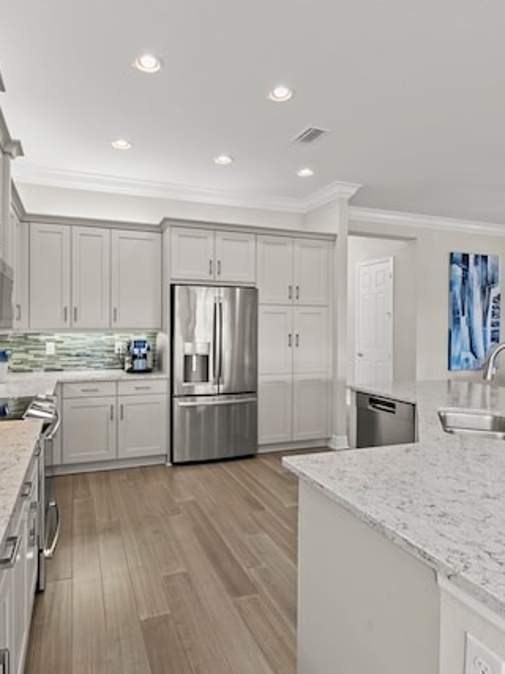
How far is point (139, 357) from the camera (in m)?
4.359
